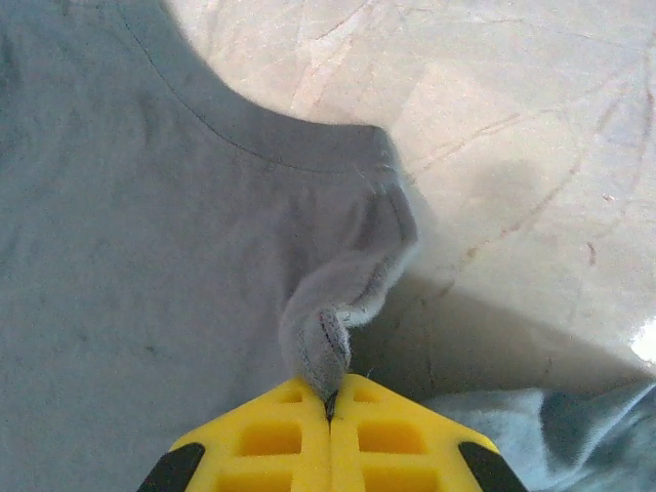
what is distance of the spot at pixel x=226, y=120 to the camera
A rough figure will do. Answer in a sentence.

The distance between the camera and the spot at pixel x=226, y=120 comes out to 23 cm.

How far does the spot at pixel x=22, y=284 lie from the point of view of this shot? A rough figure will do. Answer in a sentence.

In this image, the depth of the spot at pixel x=22, y=284 is roughly 31 cm.

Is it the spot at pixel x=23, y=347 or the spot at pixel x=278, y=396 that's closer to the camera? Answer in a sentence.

In the depth comparison of the spot at pixel x=23, y=347 and the spot at pixel x=278, y=396, the closer one is the spot at pixel x=278, y=396.

